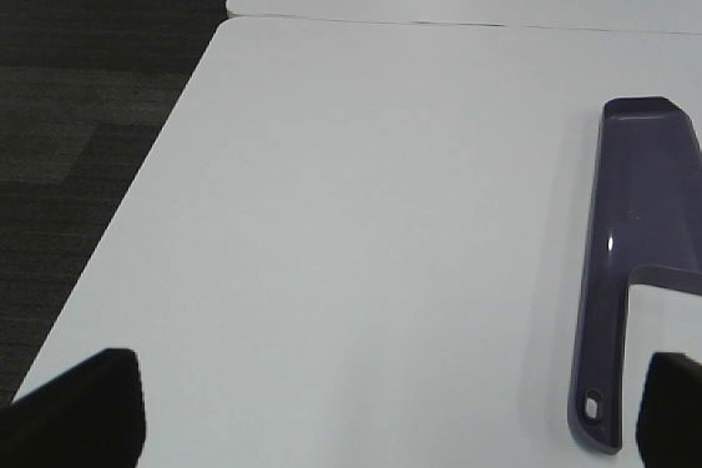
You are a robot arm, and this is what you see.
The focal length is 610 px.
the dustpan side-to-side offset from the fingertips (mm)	190 right
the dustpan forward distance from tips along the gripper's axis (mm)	317
